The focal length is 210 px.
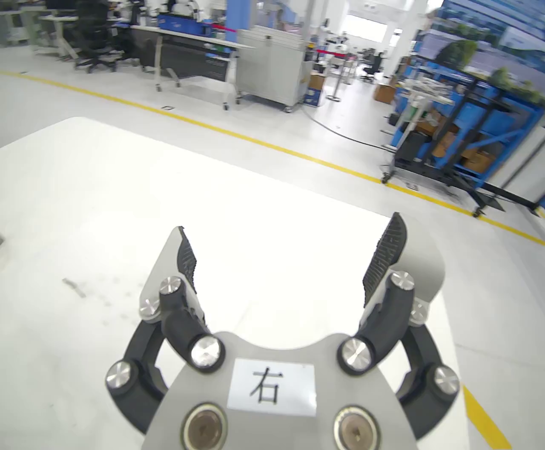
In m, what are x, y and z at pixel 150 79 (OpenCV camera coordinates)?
(-2.108, -2.229, 3.222)

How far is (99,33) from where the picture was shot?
10.128 ft

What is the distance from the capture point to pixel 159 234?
330mm

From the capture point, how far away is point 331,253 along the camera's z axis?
0.37m

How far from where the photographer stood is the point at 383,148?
2.81 meters

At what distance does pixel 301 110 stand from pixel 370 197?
86.75 inches

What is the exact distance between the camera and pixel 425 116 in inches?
99.05

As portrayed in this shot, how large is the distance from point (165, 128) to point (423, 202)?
2798mm

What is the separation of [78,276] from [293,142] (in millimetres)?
2389

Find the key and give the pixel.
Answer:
[73,286]

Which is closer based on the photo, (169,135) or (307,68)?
(169,135)

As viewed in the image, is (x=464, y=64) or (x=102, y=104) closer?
(x=464, y=64)

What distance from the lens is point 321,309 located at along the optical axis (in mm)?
293

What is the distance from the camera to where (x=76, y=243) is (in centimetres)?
28.8

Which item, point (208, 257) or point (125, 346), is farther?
point (208, 257)

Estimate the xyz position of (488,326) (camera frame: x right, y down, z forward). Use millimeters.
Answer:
(1298, 703, 1111)

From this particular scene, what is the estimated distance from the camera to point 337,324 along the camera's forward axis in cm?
28.2

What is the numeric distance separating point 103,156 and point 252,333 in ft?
1.65
